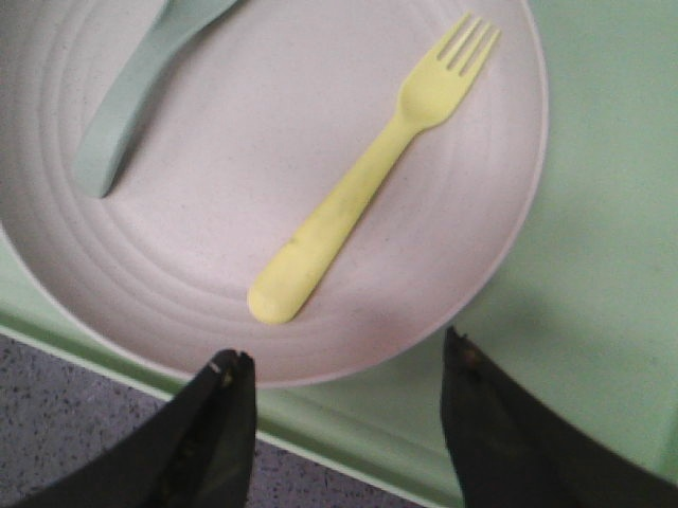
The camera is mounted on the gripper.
The distance from the camera to the surface at (157,47) comes out to two hundred thirty-two millimetres.
Between the surface at (185,308) and the surface at (212,382), the one more in the foreground is the surface at (212,382).
Measured from the camera, the surface at (524,92) is two hundred twenty-four millimetres away.
From where the picture was taken, the surface at (509,50) is about two hundred twenty-nine millimetres away.
From where the picture was taken, the surface at (39,242) is about two hundred two millimetres away.
Taking depth into account, the surface at (185,308) and the surface at (39,242) are sixty millimetres apart.
In camera coordinates, the surface at (57,207) has a depth of two hundred twelve millimetres.
